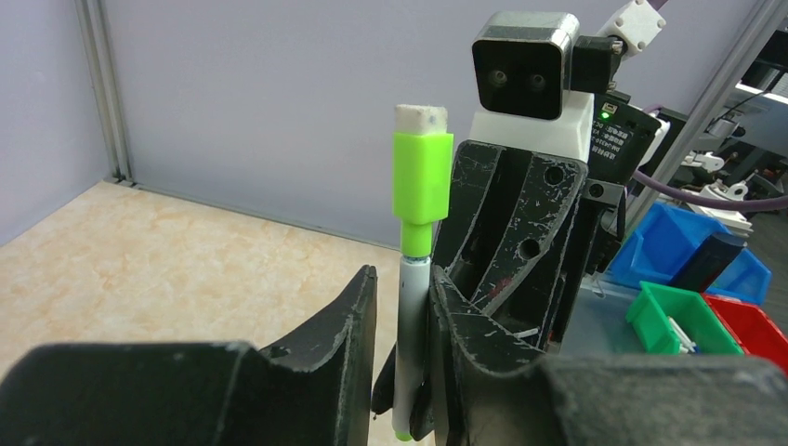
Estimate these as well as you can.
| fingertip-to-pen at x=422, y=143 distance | 61 millimeters |
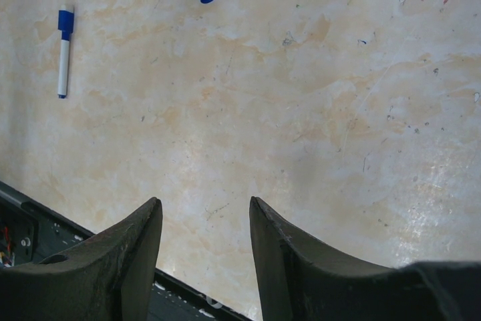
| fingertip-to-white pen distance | 317 millimeters |
